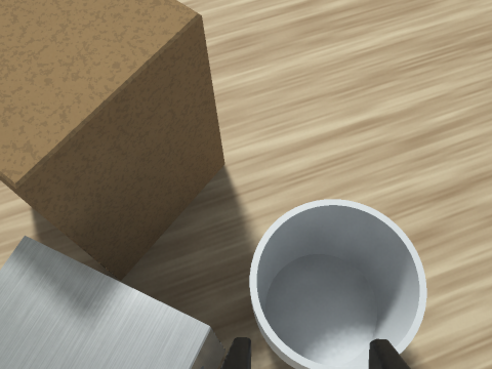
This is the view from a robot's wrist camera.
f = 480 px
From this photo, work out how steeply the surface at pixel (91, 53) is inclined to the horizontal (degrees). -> ~0 degrees
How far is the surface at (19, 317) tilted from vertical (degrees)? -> ~90 degrees
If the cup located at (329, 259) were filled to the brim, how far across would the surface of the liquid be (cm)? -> ~5.0 centimeters
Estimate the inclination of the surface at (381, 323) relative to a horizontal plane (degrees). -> ~82 degrees
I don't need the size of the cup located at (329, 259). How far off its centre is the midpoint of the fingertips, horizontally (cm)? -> ~2.9 centimeters
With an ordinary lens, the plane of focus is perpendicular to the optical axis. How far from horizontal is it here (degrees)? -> ~25 degrees
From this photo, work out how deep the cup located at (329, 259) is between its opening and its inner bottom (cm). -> ~4.6 centimeters
